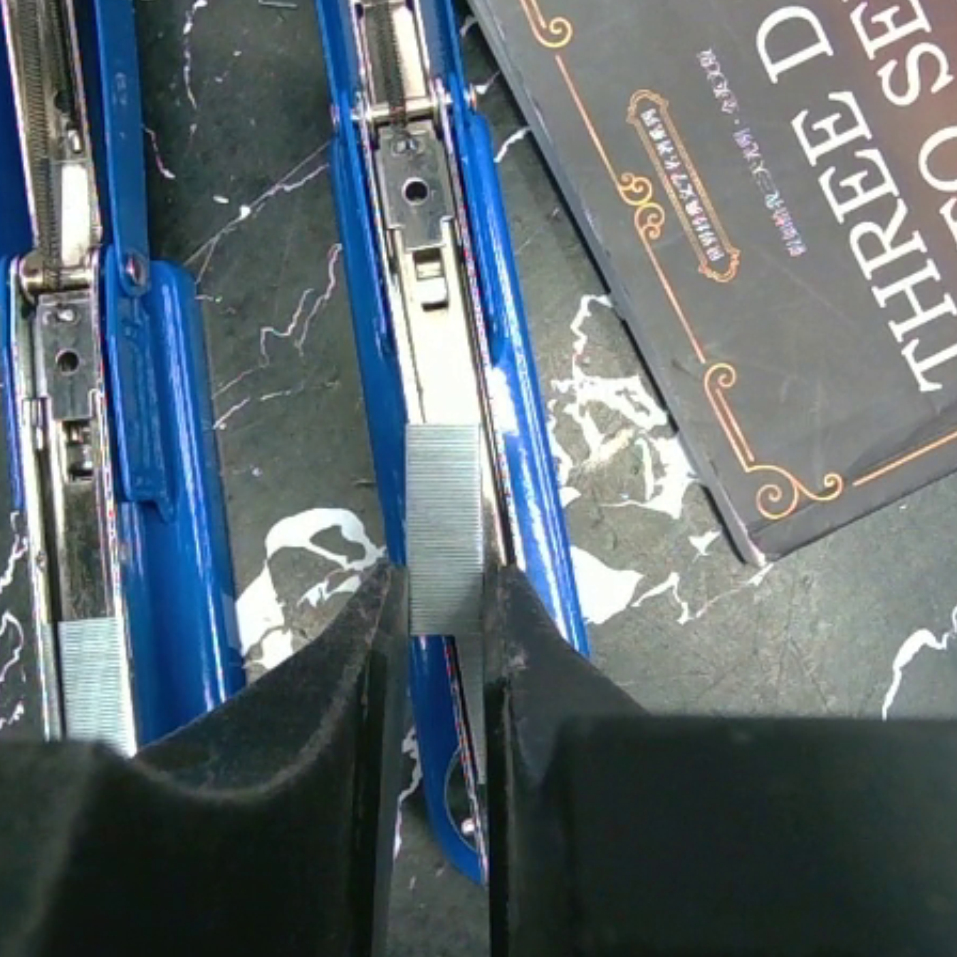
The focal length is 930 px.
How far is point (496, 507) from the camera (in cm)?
16.2
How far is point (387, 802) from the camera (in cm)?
10.9
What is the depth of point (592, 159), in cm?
17.5
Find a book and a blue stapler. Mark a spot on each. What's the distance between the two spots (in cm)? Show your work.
Book: pixel (949, 178), depth ≈ 17.6 cm
Blue stapler: pixel (105, 379), depth ≈ 15.8 cm
Difference in the image plane ≈ 15.9 cm
Depth difference = 17.6 − 15.8 = 1.8 cm
Distance = √(difference in the image plane² + depth difference²) = √(15.9² + 1.8²) = 16.0 cm
